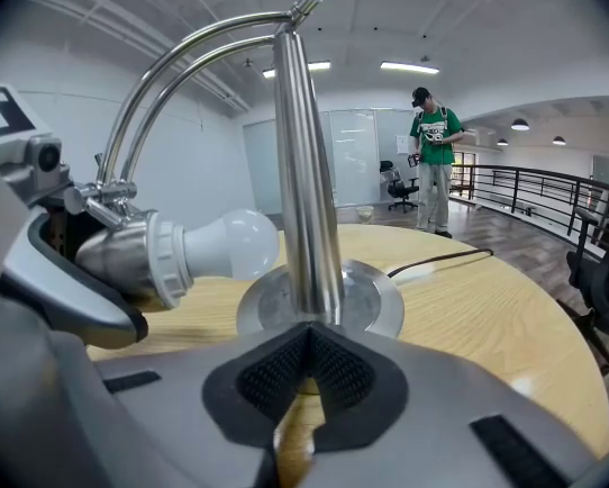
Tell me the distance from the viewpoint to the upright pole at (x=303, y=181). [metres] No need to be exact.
0.1 meters
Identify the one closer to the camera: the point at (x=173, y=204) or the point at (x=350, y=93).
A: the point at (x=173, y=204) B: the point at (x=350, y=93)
A
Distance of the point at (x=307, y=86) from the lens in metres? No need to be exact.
0.1 meters
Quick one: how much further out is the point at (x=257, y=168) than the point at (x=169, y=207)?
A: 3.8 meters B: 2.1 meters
B
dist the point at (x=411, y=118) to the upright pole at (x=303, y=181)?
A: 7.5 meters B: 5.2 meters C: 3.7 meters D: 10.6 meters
B
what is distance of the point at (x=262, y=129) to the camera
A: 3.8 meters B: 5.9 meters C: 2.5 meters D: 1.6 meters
A
